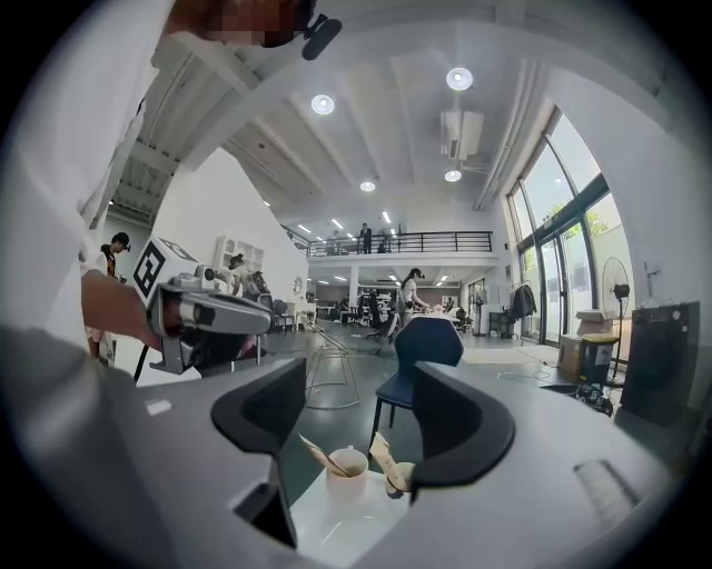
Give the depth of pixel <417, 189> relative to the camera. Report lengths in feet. That's 19.5 ft.
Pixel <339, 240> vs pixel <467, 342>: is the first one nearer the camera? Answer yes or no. No.
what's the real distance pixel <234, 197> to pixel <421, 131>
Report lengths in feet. Straight line: 16.9 ft.
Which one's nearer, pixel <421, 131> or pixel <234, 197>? The closer one is pixel <234, 197>.
